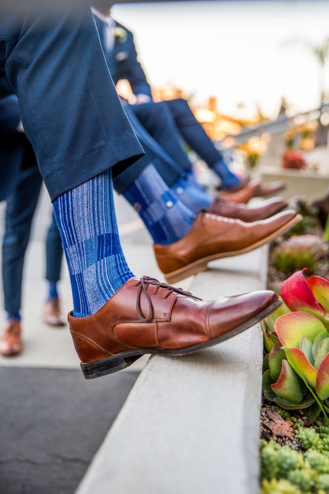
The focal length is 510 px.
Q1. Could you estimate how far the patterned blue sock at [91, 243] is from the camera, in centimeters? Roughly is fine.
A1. 73 centimeters

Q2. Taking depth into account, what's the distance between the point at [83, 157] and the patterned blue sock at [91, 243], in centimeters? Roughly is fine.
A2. 12 centimeters

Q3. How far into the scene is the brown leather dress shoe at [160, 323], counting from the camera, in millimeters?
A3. 688 millimeters

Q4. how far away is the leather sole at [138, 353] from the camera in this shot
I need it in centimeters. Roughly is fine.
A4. 72 centimeters

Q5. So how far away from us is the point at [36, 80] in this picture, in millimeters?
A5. 690 millimeters

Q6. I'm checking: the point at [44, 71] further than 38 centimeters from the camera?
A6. yes

